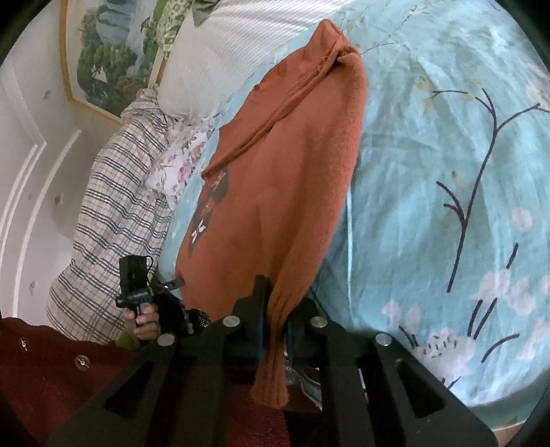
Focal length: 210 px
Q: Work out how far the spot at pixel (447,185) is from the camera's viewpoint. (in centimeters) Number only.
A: 6.9
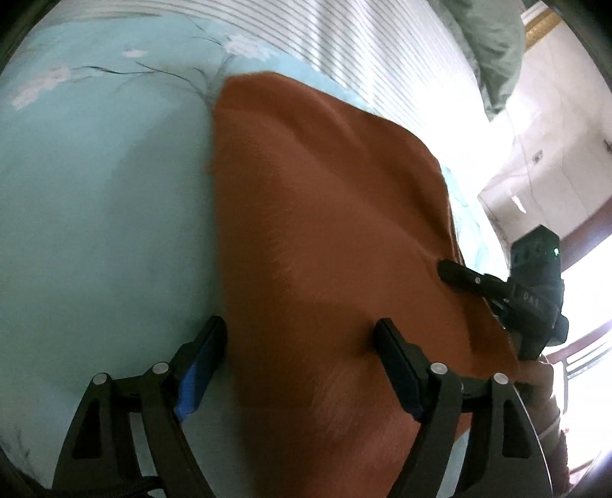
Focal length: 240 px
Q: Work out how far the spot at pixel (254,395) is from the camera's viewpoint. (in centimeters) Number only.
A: 9.2
